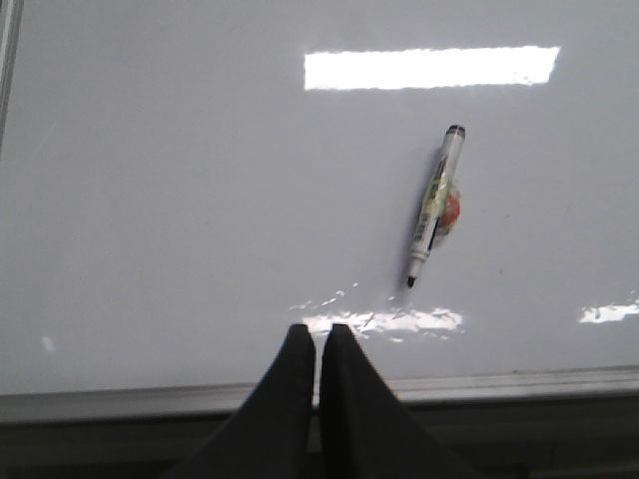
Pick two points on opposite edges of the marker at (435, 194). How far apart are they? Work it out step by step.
Real size ~ 13.3 cm
Edge pixels: (408, 286), (457, 125)
Size in pixels = sqrt((457 - 408)**2 + (286 - 125)**2) = 168 px
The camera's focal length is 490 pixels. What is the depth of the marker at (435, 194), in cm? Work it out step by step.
Distance = focal length * real size / size in pixels = 490 * 13.3 / 168 = 38.8 cm
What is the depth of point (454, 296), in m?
0.37
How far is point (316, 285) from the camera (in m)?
0.37
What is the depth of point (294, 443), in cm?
6.8
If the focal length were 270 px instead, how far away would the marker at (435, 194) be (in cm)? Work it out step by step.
Distance = focal length * real size / size in pixels = 270 * 13.3 / 168 = 21.4 cm
